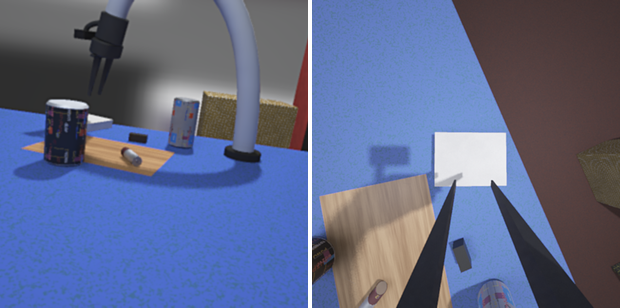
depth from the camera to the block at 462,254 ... 20.5 centimetres
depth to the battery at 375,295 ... 19.5 centimetres
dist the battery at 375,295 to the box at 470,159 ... 29.2 centimetres
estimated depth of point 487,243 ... 22.7 centimetres
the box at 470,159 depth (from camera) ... 20.6 centimetres
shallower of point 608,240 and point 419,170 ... point 419,170
